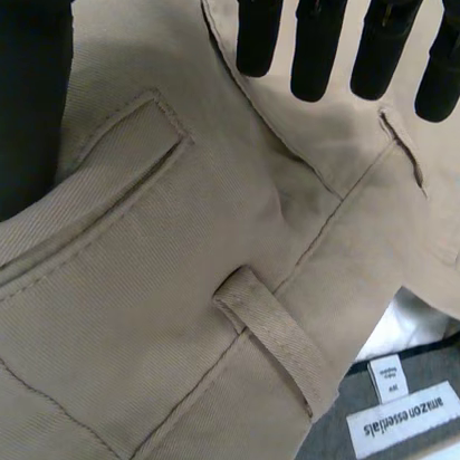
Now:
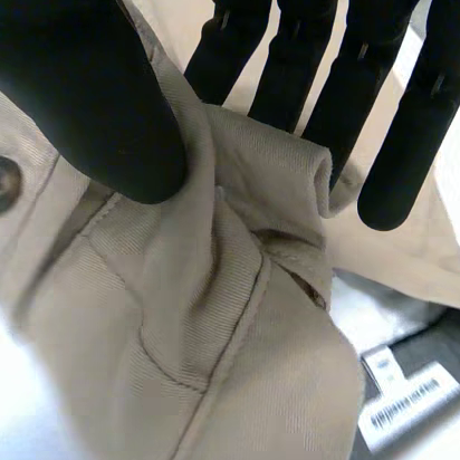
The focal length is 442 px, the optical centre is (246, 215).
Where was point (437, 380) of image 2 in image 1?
[442, 399]
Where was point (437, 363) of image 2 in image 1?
[446, 382]
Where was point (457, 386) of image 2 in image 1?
out of view
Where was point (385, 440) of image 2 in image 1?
[376, 453]
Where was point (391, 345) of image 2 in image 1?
[401, 353]
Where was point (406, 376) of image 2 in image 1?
[410, 390]
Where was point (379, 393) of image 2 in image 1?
[377, 402]
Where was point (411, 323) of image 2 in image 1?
[427, 333]
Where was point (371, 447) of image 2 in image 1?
[360, 457]
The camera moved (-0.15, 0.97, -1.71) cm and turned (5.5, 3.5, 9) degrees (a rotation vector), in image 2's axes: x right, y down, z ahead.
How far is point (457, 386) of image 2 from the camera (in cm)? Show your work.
Same point in image 1: out of view, so can't triangulate
Depth ≈ 24.7 cm
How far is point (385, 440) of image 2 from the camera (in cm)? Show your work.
Same point in image 1: (376, 453)
Lens distortion: small
With the camera's turn undone = (376, 453) rotated by (-5.5, -3.5, -9) degrees = (394, 483)
Shift in y = 483 - 440 = 43 px
Pixels from centre = 483 - 215 = 268 px
Depth = (focal length × move down - pixels from centre × move ahead) / shift = (442 × 0.97 - 268 × (-1.71)) / 43 = (428.74 - (-458.28)) / 43 = 887.02 / 43 = 20.6 cm
